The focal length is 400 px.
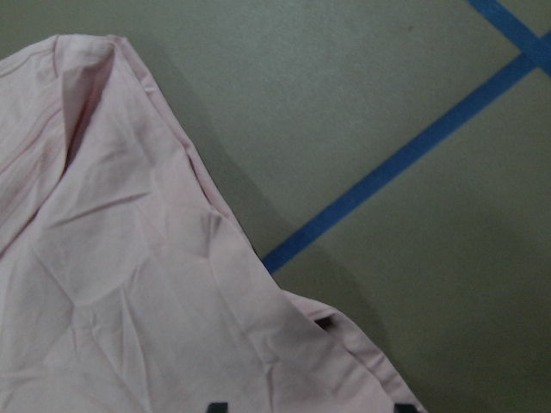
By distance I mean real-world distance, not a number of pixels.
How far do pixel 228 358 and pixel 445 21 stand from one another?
0.21m

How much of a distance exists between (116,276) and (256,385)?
10.1cm

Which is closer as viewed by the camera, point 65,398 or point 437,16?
point 437,16

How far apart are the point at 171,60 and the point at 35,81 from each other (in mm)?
103

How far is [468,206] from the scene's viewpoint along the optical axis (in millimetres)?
190

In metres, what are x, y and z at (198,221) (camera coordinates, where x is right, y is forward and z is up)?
(-0.044, 0.223, -0.009)

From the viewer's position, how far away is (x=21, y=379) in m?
0.24

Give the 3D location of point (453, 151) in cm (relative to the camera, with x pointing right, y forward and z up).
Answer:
(8.7, 19.5, 2.7)

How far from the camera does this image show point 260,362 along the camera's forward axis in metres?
0.21

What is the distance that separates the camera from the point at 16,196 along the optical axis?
262mm

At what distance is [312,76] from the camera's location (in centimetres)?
22.0

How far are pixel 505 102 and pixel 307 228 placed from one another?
0.374 feet

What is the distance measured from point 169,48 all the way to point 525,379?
0.26m

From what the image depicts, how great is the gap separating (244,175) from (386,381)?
0.13 m

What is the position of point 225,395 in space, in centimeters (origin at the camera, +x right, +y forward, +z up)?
(-2.7, 20.9, -10.0)

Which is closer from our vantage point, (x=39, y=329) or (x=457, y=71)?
(x=457, y=71)

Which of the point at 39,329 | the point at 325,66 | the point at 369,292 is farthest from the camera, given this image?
the point at 39,329

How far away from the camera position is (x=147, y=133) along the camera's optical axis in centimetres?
24.1

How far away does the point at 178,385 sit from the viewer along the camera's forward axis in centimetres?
21.7

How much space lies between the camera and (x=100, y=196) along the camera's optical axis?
0.24m

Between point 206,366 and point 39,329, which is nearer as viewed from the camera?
point 206,366

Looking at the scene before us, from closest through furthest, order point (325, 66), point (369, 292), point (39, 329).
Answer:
point (369, 292)
point (325, 66)
point (39, 329)

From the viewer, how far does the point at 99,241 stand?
0.790 ft
